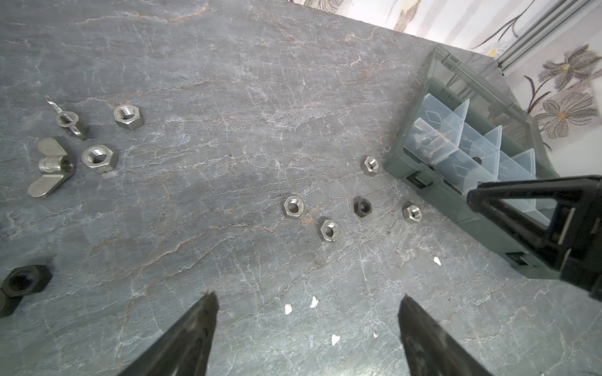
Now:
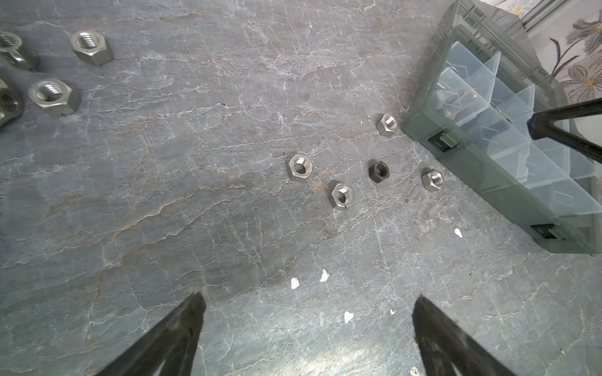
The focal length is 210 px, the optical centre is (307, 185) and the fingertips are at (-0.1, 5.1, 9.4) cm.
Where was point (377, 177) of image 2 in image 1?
[361, 213]
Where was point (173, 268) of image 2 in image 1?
[187, 297]
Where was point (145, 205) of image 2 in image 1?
[166, 244]
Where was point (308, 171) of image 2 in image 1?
[300, 210]
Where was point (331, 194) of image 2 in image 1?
[320, 229]
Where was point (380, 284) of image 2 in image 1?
[364, 309]
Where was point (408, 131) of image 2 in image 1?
[389, 170]
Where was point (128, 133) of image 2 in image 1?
[153, 184]
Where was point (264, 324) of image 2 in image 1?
[261, 345]
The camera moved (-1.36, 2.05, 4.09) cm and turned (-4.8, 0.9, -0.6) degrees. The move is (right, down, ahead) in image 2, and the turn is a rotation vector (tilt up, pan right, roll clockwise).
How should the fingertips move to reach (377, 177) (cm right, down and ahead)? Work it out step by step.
Match in image 1: (361, 213)
Lens distortion: small
Corrected for the turn = (361, 213) rotated by (4.8, -0.9, 0.6) degrees = (357, 196)
Parallax in x = 357 - 377 = -20 px
Pixels from centre = 357 - 307 = 50 px
Depth = (focal length * move right - pixels from centre * move ahead) / parallax = (210 * (-1.36) - 50 * 4.09) / (-20) = (-285.6 - 204.5) / (-20) = -490.1 / (-20) = 24.5 cm
Right of the camera = (x - centre x) * depth / focal length = (377 - 307) * 24.5 / 210 = 8.2 cm
Down from the camera = (y - centre y) * depth / focal length = (177 - 185) * 24.5 / 210 = -0.9 cm
Offset = (right, down, depth) - fingertips = (8.2, -0.9, 24.5) - (-0.1, 5.1, 9.4) = (8.3, -6.0, 15.1) cm
Between the fingers? no
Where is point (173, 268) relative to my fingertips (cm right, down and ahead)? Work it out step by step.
Match in image 1: (187, 297)
Lens distortion: small
Corrected for the turn = (187, 297) rotated by (4.8, -0.9, 0.6) degrees = (186, 275)
Parallax in x = 186 - 173 = 13 px
Pixels from centre = 186 - 307 = -121 px
Depth = (focal length * move right - pixels from centre * move ahead) / parallax = (210 * (-1.36) - (-121) * 4.09) / 13 = (-285.6 - (-494.89)) / 13 = 209.29 / 13 = 16.1 cm
Right of the camera: about -10.3 cm
Down from the camera: about 6.0 cm
Offset = (right, down, depth) - fingertips = (-10.3, 6.0, 16.1) - (-0.1, 5.1, 9.4) = (-10.2, 0.9, 6.7) cm
Between the fingers? no
